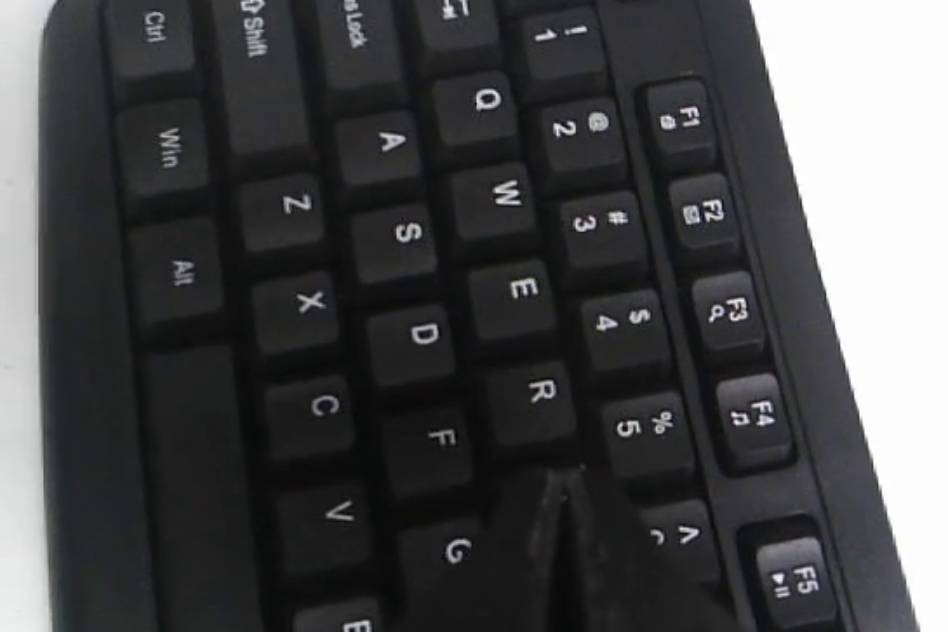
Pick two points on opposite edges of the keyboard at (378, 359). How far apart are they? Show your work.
Actual size ≈ 14.3 cm
Endpoints: (43, 382), (831, 328)
Size in the image = √((831 − 43)² + (382 − 328)²) = 790 px
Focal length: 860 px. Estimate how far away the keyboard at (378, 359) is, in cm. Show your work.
Depth = focal length × actual size ÷ size in the image = 860 × 14.3 ÷ 790 = 15.6 cm
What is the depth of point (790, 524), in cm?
14.7
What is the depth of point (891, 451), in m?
0.170
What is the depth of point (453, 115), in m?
0.160
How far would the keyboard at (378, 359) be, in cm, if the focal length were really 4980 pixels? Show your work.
Depth = focal length × actual size ÷ size in the image = 4980 × 14.3 ÷ 790 = 90.1 cm
